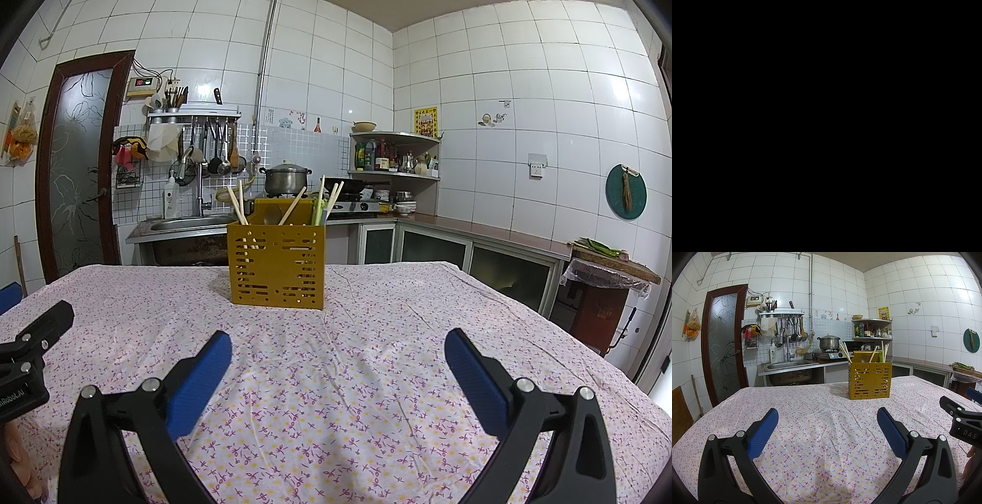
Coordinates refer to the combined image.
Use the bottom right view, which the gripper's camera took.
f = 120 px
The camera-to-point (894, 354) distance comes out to 1919 millimetres.
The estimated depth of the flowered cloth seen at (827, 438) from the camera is 228 millimetres.
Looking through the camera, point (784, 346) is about 1435 millimetres away.
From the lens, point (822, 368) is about 1175 millimetres away.
